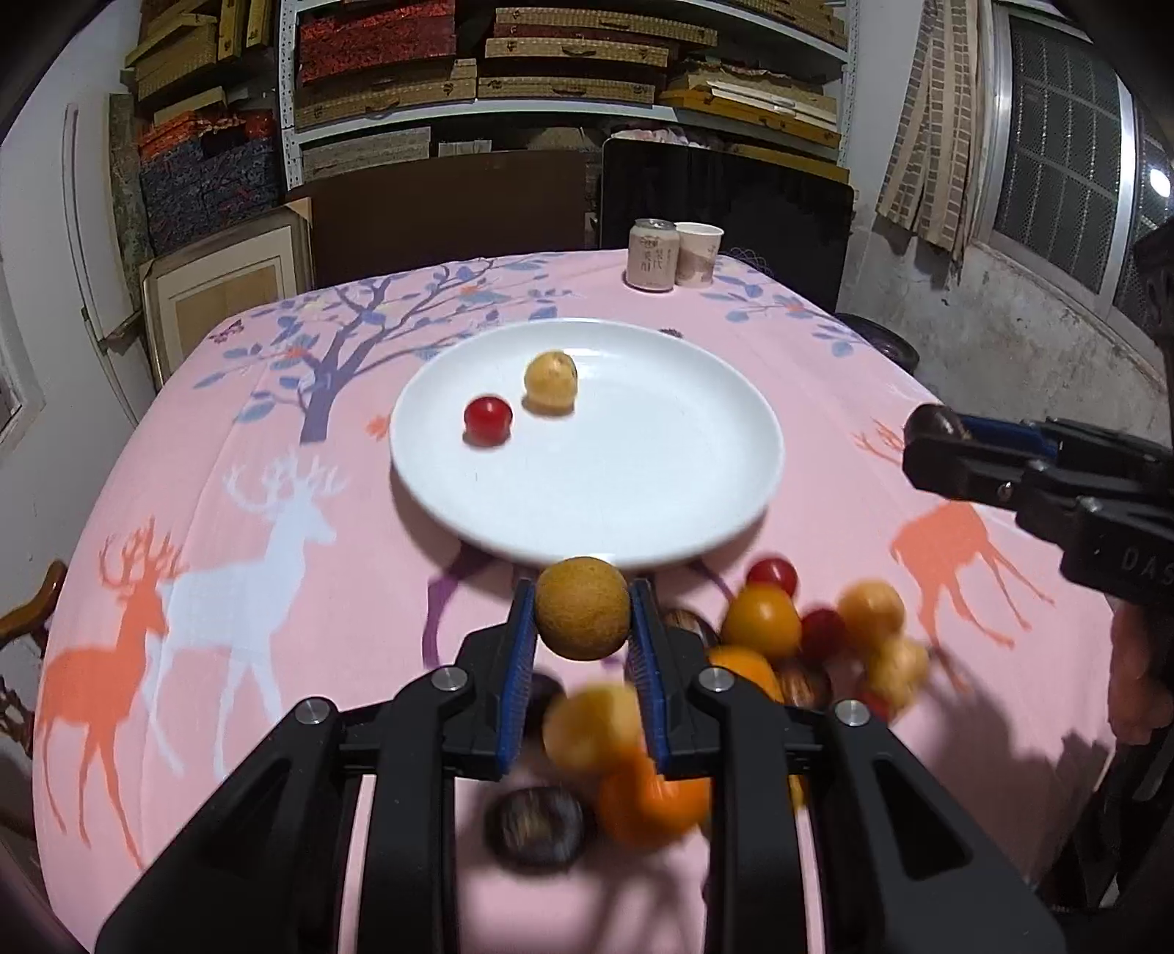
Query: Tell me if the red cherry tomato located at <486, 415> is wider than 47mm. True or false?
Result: false
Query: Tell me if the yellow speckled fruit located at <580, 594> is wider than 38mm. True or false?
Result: false
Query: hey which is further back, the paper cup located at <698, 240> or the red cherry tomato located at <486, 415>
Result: the paper cup
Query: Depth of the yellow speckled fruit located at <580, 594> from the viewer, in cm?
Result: 10.7cm
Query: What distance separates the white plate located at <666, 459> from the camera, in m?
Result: 0.297m
